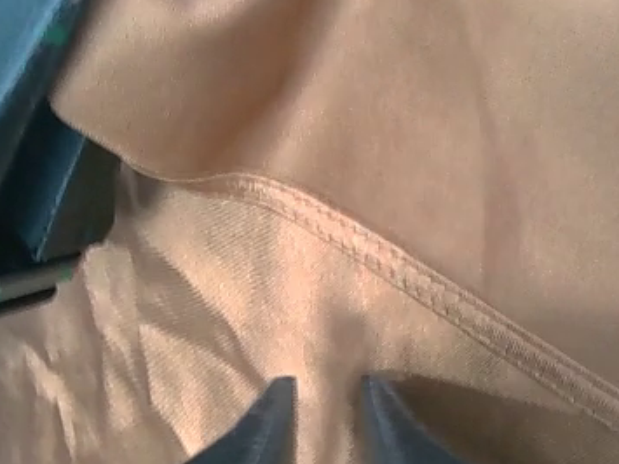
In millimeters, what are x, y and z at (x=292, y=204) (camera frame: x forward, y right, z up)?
(161, -4, 6)

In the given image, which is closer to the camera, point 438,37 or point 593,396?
point 593,396

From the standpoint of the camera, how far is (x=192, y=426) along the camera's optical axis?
0.624 feet

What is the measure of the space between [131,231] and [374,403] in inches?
4.36

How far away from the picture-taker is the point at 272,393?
129 millimetres

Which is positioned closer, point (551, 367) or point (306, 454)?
point (551, 367)

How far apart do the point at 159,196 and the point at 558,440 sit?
0.125 meters

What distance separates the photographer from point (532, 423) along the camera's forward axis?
0.411 ft

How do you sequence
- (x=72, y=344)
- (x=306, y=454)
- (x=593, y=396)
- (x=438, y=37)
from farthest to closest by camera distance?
(x=72, y=344), (x=306, y=454), (x=438, y=37), (x=593, y=396)

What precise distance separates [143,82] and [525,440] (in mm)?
98

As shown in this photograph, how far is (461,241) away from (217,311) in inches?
2.93

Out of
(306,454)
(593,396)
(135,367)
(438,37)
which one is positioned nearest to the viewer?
(593,396)

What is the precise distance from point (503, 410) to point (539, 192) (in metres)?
0.042

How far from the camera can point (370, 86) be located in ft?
0.487

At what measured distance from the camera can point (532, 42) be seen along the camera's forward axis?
0.421 feet

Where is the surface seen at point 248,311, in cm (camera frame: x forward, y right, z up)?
(17.5, -1.5, -2.0)

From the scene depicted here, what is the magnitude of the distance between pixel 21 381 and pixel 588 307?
20.6cm

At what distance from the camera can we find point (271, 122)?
161 mm

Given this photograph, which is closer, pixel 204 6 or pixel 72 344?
pixel 204 6

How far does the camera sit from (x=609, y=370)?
11.7 cm

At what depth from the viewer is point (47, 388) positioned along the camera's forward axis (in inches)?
9.36

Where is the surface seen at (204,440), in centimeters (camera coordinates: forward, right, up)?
(18.7, -2.9, -5.8)

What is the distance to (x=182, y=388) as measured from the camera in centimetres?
19.3
